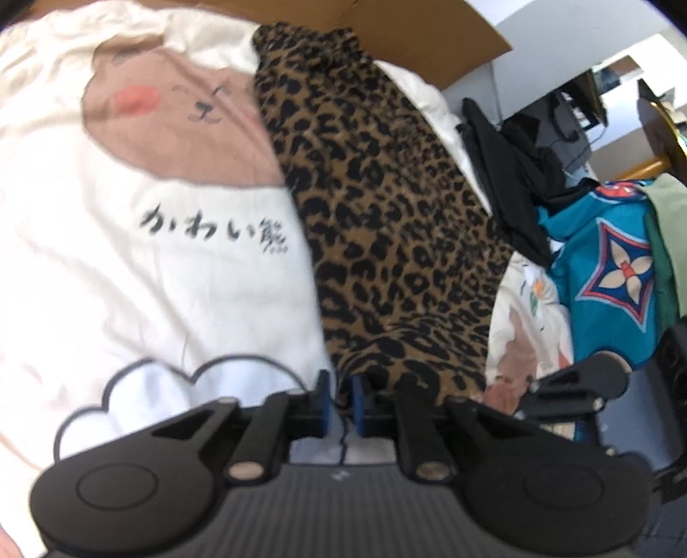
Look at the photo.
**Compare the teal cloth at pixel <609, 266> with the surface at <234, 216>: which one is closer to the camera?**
the surface at <234, 216>

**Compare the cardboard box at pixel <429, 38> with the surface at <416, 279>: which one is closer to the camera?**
the surface at <416, 279>

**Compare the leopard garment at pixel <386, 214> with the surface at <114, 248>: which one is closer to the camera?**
the surface at <114, 248>

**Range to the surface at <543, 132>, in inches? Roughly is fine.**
28 inches

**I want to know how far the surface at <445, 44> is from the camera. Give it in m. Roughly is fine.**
0.38 meters

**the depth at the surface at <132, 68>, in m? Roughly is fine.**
0.17 meters

